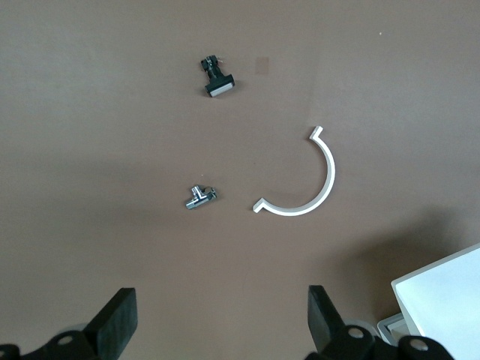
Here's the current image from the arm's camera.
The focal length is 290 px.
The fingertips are thirty-nine centimetres off the work surface.
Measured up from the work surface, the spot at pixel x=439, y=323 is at sixteen centimetres.
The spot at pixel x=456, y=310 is fifteen centimetres above the work surface.
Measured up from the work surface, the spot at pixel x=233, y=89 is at zero centimetres.
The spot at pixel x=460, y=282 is fifteen centimetres above the work surface.
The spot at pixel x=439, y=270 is fifteen centimetres above the work surface.
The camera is fifty-four centimetres above the work surface.
